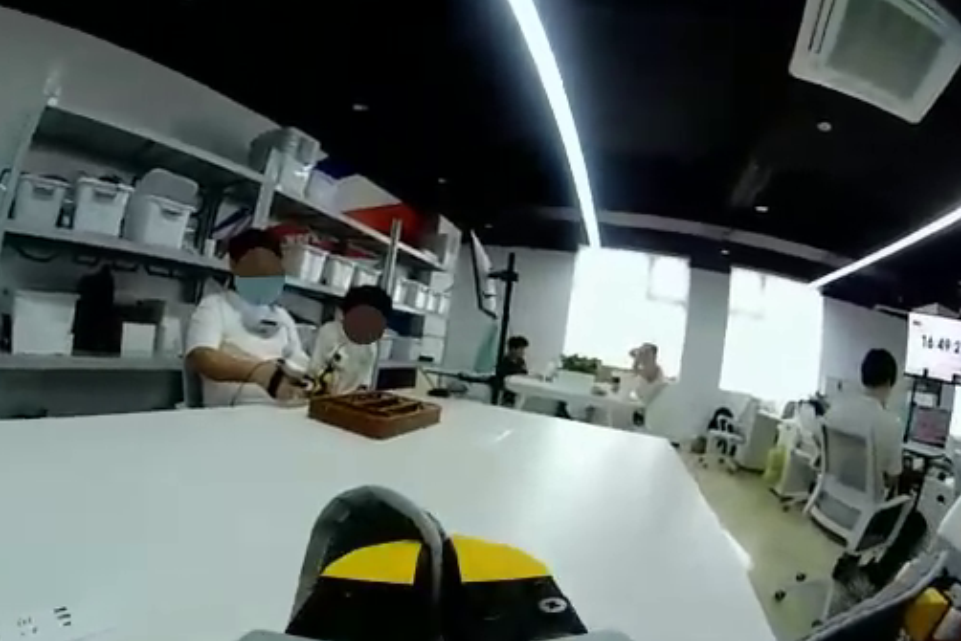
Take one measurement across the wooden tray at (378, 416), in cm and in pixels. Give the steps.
Real size: about 38.1 cm
Opposite edges: (309, 416), (439, 416)
Apparent size = 439 - 309 = 130 px
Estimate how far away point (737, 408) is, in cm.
468.6
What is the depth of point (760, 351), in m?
4.550
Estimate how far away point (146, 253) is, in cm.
155.2
